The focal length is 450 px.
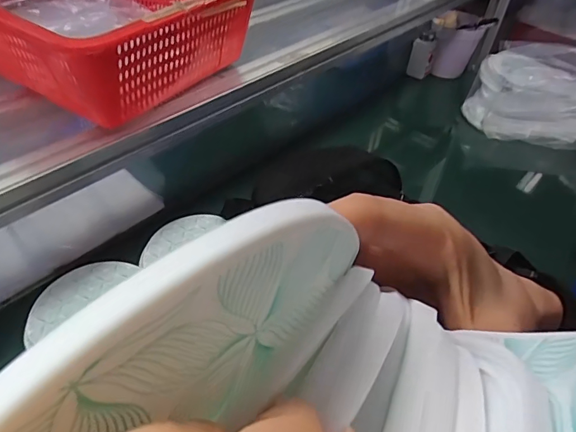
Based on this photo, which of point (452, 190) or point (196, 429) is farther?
point (452, 190)

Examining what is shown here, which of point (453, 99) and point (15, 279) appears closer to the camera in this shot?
point (15, 279)

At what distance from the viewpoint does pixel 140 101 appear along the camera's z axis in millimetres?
480

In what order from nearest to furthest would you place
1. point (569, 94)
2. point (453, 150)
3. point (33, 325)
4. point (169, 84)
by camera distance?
1. point (169, 84)
2. point (33, 325)
3. point (569, 94)
4. point (453, 150)

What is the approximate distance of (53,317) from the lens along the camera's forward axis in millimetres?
648

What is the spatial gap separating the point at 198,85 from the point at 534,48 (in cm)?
94.5

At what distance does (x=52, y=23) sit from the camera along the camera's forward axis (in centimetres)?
61.2

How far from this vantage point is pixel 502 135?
3.502 feet

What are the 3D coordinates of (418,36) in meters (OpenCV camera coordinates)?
(0.346, -0.482, 1.186)

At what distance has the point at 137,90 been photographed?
0.463m

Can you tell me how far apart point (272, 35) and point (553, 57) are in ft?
2.386

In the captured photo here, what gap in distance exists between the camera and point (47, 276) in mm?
702

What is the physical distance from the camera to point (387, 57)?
3.921ft

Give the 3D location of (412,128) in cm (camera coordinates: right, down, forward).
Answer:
(42.9, -30.4, 154.7)

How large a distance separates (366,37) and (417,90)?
23.97 inches

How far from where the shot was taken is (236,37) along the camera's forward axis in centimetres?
57.1

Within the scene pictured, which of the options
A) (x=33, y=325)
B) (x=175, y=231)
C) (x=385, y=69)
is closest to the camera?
(x=33, y=325)

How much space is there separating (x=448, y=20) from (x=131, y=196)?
0.960 meters

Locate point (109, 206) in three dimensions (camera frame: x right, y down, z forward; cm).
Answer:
(-32.8, -1.8, 81.3)

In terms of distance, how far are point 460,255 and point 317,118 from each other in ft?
3.531

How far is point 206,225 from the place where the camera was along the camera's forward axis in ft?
2.618

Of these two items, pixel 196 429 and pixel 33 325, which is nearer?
pixel 196 429

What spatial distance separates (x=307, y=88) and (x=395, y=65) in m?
0.310
